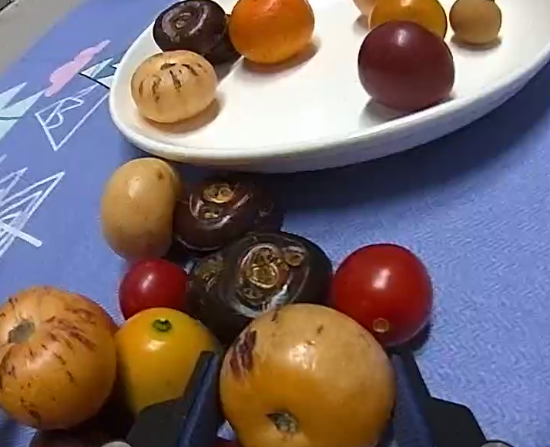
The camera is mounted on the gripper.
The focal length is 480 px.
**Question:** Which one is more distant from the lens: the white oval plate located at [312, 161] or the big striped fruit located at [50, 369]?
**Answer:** The white oval plate.

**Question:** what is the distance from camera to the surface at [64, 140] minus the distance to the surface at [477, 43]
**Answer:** 9.6 centimetres.

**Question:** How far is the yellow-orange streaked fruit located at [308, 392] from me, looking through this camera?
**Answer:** 9.6 centimetres.

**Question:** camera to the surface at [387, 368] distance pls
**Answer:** 10.6 centimetres.

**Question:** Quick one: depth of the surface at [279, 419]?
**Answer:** 10.1 centimetres.

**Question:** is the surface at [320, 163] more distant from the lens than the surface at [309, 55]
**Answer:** No.

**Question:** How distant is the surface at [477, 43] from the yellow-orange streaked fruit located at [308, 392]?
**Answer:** 19.7 centimetres.

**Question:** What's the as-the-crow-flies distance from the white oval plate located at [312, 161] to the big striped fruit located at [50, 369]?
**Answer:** 10.9 centimetres.

